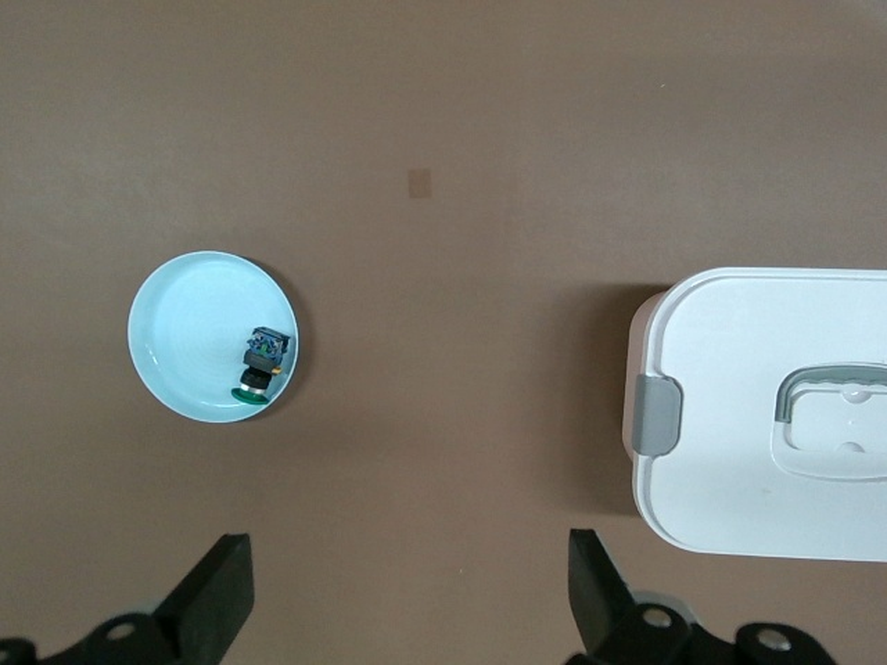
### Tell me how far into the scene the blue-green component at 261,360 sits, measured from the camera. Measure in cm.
roughly 55.9 centimeters

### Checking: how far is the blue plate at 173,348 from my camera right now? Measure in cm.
roughly 59.0 centimeters

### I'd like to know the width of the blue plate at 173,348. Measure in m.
roughly 0.182 meters

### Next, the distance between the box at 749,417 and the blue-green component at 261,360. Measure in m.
roughly 0.457 meters

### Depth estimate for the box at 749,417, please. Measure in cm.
roughly 42.8 centimeters

